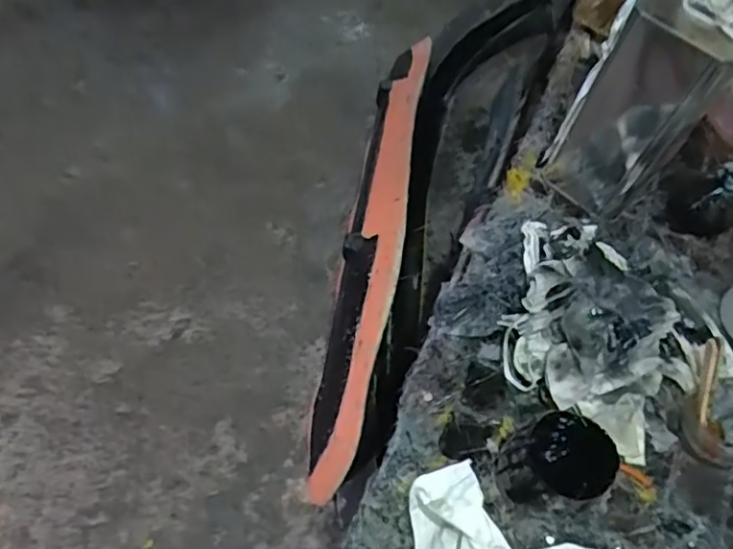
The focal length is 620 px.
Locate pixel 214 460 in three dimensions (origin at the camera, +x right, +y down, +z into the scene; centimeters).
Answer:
(-32.0, 39.1, 131.5)

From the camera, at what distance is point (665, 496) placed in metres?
0.583

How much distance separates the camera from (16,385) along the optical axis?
139.4 centimetres

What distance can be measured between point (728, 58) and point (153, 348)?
127.0 centimetres

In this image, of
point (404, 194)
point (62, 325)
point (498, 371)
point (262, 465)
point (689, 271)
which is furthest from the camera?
point (62, 325)

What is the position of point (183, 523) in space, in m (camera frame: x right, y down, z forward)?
(-0.365, 0.498, 1.248)

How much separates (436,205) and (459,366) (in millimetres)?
1263

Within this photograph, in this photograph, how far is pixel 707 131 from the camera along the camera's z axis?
2.668 ft

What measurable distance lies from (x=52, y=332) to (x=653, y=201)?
1.314 m

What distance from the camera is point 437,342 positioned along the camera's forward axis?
64.9cm

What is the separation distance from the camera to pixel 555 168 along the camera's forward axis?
754 mm

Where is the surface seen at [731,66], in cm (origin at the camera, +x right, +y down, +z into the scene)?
(31.9, -18.1, 54.5)

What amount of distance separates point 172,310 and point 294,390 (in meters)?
0.378

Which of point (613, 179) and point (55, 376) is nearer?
point (613, 179)

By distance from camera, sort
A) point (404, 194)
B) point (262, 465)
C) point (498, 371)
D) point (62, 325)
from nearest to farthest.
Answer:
point (498, 371)
point (404, 194)
point (262, 465)
point (62, 325)

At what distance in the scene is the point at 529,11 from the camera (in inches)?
68.81

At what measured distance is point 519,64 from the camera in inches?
73.46

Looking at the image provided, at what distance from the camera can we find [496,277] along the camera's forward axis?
2.190ft

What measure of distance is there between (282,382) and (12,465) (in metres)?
0.580

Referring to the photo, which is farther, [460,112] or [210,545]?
[460,112]

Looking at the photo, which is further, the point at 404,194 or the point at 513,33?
the point at 513,33

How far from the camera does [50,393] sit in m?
1.383

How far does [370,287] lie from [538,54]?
1.112 meters
